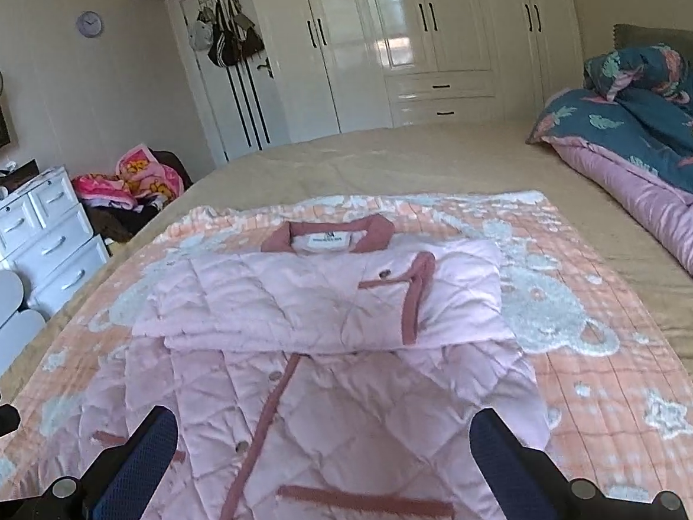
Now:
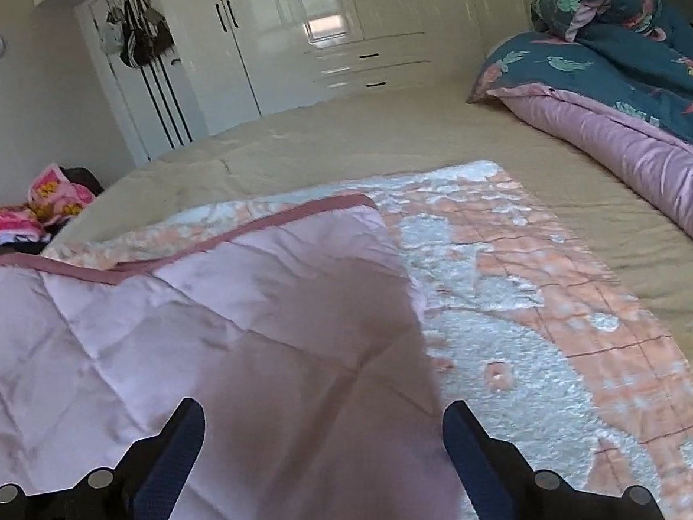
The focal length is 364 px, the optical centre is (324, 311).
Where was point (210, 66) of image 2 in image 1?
[297, 77]
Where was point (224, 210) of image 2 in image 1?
[356, 200]
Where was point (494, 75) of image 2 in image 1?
[548, 125]
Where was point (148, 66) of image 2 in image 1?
[234, 67]
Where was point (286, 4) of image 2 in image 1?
[370, 31]
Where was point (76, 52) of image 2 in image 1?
[166, 44]
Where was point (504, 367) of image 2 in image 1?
[540, 291]
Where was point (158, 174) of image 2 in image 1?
[266, 167]
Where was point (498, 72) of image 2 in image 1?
[551, 123]
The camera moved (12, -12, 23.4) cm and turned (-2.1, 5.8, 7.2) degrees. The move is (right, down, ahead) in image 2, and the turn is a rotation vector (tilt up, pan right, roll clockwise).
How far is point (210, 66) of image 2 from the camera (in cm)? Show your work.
In image 1: (297, 77)
Lens distortion: too large to triangulate
Depth by eye ≈ 194.1 cm
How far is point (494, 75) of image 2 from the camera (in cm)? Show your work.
In image 1: (548, 125)
Lens distortion: too large to triangulate
Depth by eye ≈ 70.6 cm
